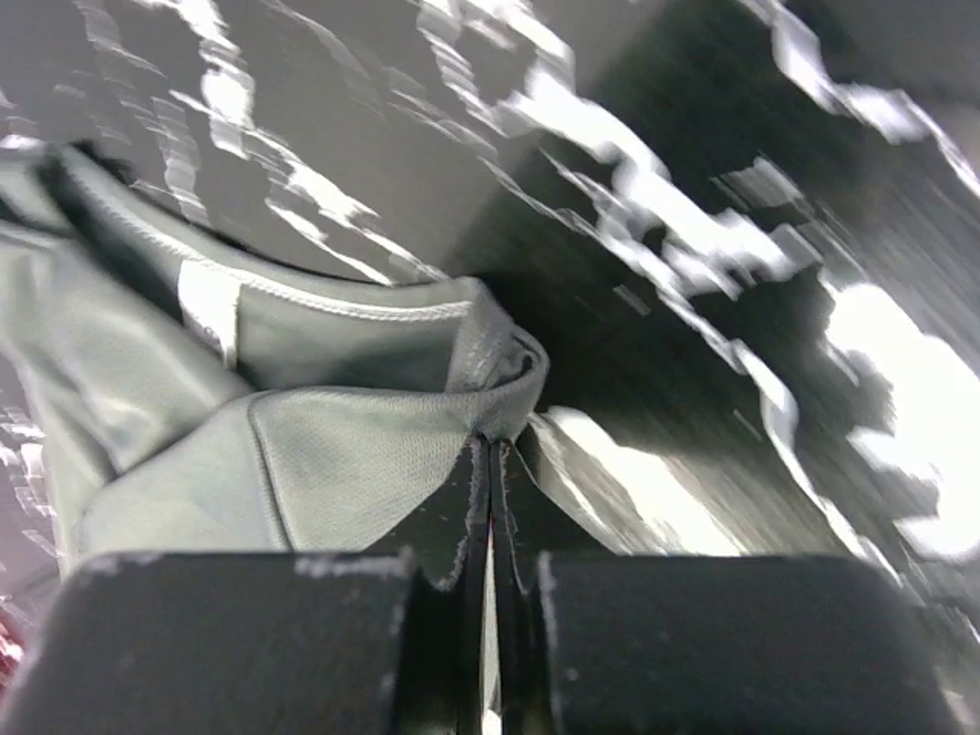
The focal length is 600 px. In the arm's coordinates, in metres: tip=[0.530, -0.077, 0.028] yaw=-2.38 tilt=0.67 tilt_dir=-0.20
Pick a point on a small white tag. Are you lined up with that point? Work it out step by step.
Small white tag: at (207, 314)
Spot straight below the gripper: (512, 429)
Error right in the picture: about -0.103 m
Error up in the picture: about 0.024 m
Picture right, in the arm's axes = (cos(yaw), sin(yaw)) = (cos(-2.38), sin(-2.38)) = (-0.724, -0.690)
Picture up, in the arm's axes = (-sin(yaw), cos(yaw)) = (0.690, -0.724)
Move = error right * picture right + error up * picture up = -0.103 * (-0.724, -0.690) + 0.024 * (0.690, -0.724) = (0.091, 0.054) m
Target = tip + move = (0.530, -0.077) + (0.091, 0.054) = (0.621, -0.023) m
Distance to move = sqrt(0.091^2 + 0.054^2) = 0.106 m
Lined up (within 0.02 m)? 0.106 >= 0.02, so no
